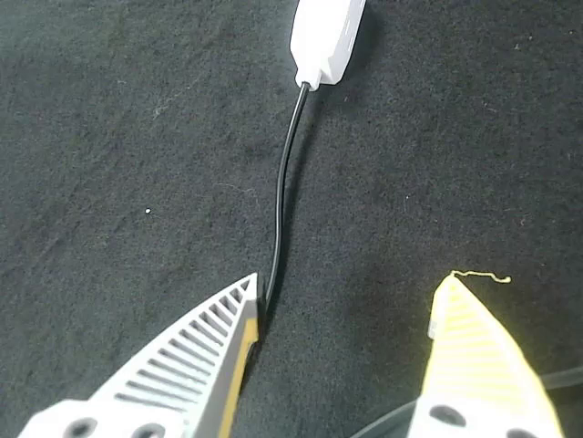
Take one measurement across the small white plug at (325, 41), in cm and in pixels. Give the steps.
Physical size ≈ 2.9 cm
Endpoints: (292, 33), (352, 49)
Size in pixels = √((352 - 292)² + (49 - 33)²) = 62 px
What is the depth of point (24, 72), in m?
0.24
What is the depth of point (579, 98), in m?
0.17
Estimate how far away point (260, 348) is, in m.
0.18
